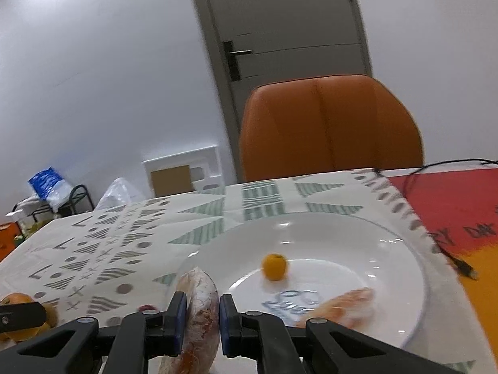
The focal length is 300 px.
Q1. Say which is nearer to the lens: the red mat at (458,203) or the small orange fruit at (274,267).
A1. The small orange fruit is closer.

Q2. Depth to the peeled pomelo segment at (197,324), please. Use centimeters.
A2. That's 11.2 centimeters.

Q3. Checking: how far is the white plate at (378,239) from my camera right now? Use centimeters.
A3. 24.3 centimeters.

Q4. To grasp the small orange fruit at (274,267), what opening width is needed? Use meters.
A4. Looks like 0.024 meters.

